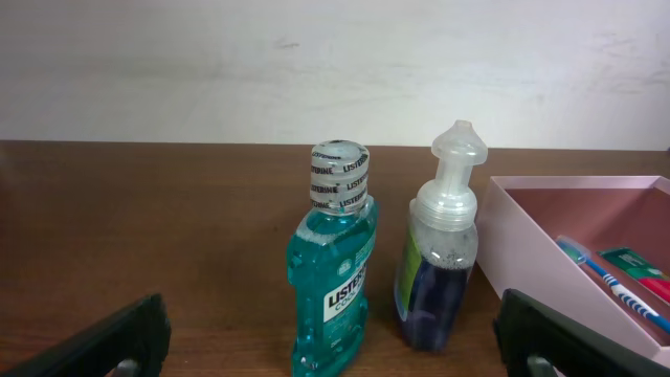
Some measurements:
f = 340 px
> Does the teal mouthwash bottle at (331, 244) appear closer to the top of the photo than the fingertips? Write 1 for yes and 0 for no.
1
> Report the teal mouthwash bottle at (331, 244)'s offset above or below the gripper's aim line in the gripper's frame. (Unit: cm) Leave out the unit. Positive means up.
-3.4
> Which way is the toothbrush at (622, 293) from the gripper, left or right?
right
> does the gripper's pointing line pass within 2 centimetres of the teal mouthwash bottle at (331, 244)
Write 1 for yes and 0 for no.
0
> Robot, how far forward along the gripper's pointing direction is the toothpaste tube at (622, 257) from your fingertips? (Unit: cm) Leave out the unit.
23.3
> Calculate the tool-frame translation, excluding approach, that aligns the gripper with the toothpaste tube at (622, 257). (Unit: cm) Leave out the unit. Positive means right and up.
(31.9, -16.0)
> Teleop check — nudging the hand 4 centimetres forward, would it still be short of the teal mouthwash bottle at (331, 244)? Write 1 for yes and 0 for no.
1
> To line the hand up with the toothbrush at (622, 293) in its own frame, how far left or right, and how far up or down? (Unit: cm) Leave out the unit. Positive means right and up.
(27.8, -16.3)
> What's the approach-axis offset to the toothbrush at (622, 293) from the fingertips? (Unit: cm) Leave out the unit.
17.8
